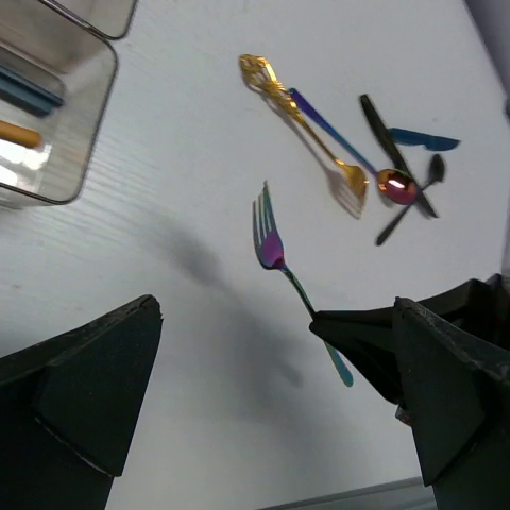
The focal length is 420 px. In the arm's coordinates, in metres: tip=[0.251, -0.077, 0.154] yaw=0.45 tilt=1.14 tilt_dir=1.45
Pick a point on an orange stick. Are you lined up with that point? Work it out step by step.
Orange stick: pixel (0, 128)
Spot straight below the gripper: (93, 285)
Offset right in the picture ≈ -0.048 m
Offset up in the picture ≈ 0.081 m
Picture right, in the arm's axes = (cos(yaw), sin(yaw)) = (cos(0.45), sin(0.45)) = (0.900, 0.435)
Picture up, in the arm's axes = (-sin(yaw), cos(yaw)) = (-0.435, 0.900)
Move = offset right × picture right + offset up × picture up = -0.048 × (0.900, 0.435) + 0.081 × (-0.435, 0.900) = (-0.078, 0.052) m
Goal = tip + move = (0.251, -0.077) + (-0.078, 0.052) = (0.173, -0.025) m
Length of the move = √((-0.078)² + 0.052²) = 0.094 m
Lined up (within 0.02 m)? 0.094 ≥ 0.02, so no
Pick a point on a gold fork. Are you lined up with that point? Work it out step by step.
Gold fork: pixel (355, 177)
Spot straight below the gripper: (93, 285)
Offset right in the picture ≈ 0.235 m
Offset up in the picture ≈ 0.091 m
Picture right, in the arm's axes = (cos(yaw), sin(yaw)) = (cos(0.45), sin(0.45)) = (0.900, 0.435)
Picture up, in the arm's axes = (-sin(yaw), cos(yaw)) = (-0.435, 0.900)
Move = offset right × picture right + offset up × picture up = 0.235 × (0.900, 0.435) + 0.091 × (-0.435, 0.900) = (0.172, 0.184) m
Goal = tip + move = (0.251, -0.077) + (0.172, 0.184) = (0.423, 0.107) m
Length of the move = √(0.172² + 0.184²) = 0.252 m
Lined up (within 0.02 m)? 0.252 ≥ 0.02, so no
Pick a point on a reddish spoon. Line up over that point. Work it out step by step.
Reddish spoon: pixel (395, 188)
Spot straight below the gripper: (93, 285)
Offset right in the picture ≈ 0.322 m
Offset up in the picture ≈ 0.091 m
Picture right, in the arm's axes = (cos(yaw), sin(yaw)) = (cos(0.45), sin(0.45)) = (0.900, 0.435)
Picture up, in the arm's axes = (-sin(yaw), cos(yaw)) = (-0.435, 0.900)
Move = offset right × picture right + offset up × picture up = 0.322 × (0.900, 0.435) + 0.091 × (-0.435, 0.900) = (0.250, 0.222) m
Goal = tip + move = (0.251, -0.077) + (0.250, 0.222) = (0.501, 0.145) m
Length of the move = √(0.250² + 0.222²) = 0.334 m
Lined up before moving (within 0.02 m)? 0.334 ≥ 0.02, so no
